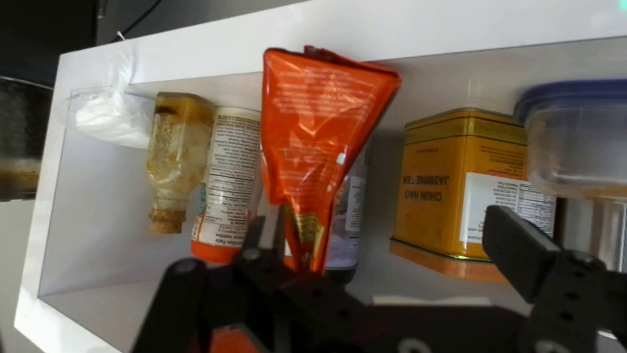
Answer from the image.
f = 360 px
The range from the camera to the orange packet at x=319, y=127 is seventeen centimetres.
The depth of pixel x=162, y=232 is thirty-one centimetres.
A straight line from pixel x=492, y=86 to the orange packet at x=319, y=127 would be ten centimetres long.
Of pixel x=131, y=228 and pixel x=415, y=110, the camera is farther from pixel x=131, y=228.
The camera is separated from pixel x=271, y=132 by seventeen centimetres.
